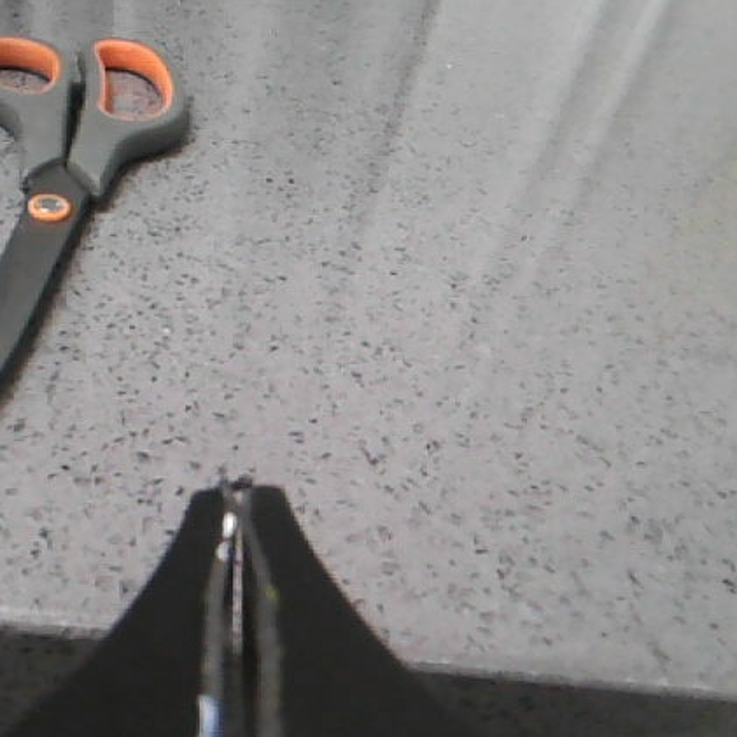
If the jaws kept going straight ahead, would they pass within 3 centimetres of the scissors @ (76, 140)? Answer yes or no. No
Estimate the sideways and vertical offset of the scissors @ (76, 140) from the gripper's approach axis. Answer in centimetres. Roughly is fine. 5 left, 3 up
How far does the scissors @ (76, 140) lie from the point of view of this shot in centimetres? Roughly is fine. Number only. 26
